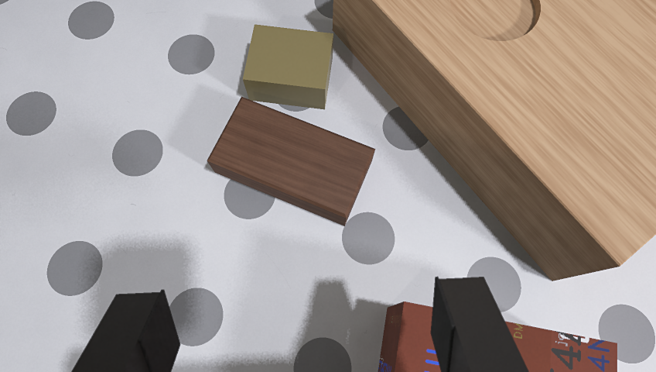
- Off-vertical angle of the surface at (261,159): 90°
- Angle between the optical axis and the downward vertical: 18°
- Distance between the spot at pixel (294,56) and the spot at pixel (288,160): 5.2 cm
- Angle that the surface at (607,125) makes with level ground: 0°
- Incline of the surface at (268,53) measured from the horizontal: 0°
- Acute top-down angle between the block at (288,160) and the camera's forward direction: 69°
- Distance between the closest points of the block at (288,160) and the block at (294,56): 0.7 cm
